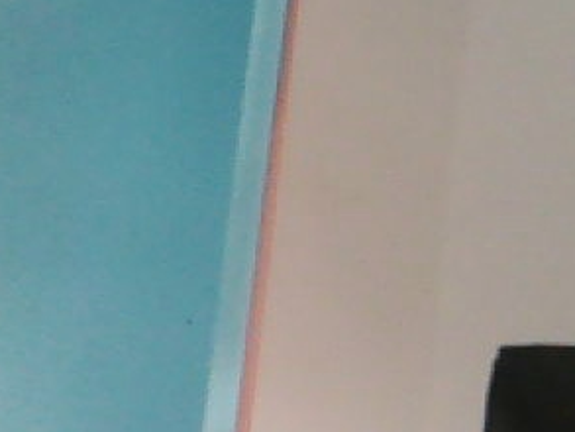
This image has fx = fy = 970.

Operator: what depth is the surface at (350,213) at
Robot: 248 millimeters
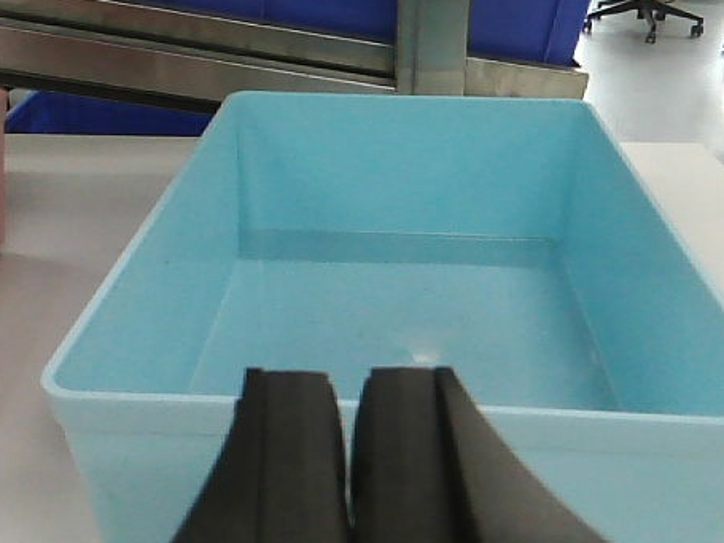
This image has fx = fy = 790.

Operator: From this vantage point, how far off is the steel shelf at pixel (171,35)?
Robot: 717 millimeters
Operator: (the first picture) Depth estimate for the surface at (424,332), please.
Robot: 247 millimeters
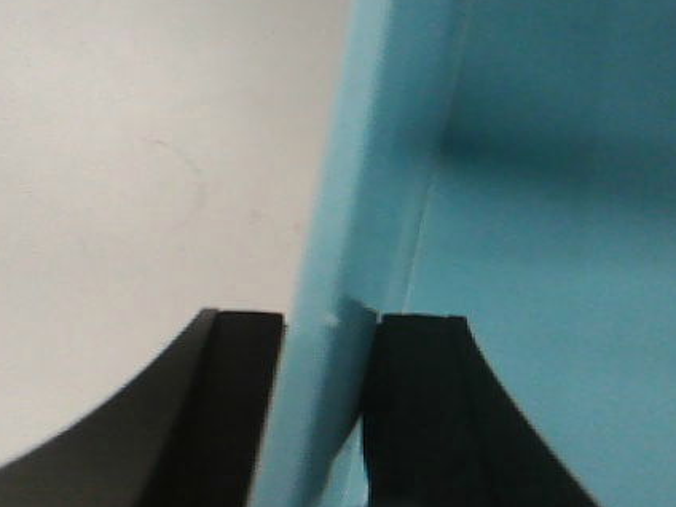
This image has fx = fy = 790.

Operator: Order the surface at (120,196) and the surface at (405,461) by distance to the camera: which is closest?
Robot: the surface at (405,461)
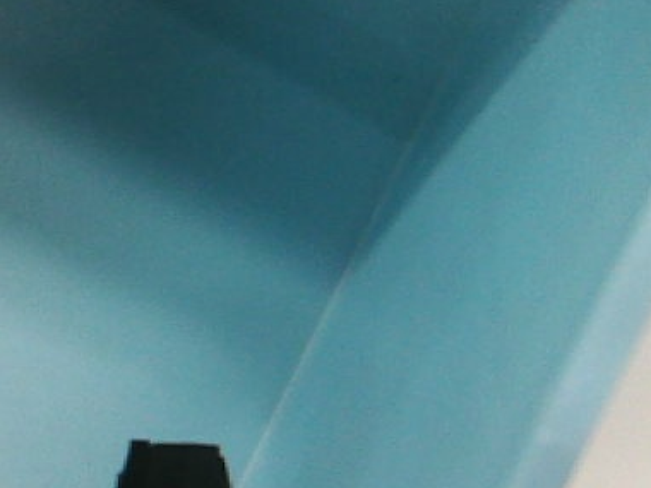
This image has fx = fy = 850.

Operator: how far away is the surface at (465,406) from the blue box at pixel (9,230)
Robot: 126 millimeters
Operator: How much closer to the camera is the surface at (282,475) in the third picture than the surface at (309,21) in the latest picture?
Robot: 97 millimeters
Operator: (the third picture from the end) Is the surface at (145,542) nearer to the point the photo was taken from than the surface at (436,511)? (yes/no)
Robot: no
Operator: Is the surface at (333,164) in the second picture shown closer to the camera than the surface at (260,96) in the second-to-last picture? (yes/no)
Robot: no
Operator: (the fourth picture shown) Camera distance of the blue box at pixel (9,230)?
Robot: 175 millimeters
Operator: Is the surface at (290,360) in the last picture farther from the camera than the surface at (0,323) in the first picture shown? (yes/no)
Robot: no
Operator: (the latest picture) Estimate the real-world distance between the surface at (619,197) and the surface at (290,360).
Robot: 116 millimeters
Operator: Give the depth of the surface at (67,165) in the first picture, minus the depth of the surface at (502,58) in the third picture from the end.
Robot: -510 millimeters
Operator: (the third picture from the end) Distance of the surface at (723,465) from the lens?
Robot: 254 millimeters
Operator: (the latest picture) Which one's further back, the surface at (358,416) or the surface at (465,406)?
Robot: the surface at (358,416)
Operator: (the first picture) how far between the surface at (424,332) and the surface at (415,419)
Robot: 21 millimeters
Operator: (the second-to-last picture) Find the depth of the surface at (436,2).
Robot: 174 millimeters
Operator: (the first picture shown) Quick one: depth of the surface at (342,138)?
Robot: 249 millimeters
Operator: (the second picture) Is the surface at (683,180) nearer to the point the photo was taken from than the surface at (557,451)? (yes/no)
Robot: no
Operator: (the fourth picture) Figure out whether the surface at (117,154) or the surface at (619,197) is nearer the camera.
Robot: the surface at (619,197)
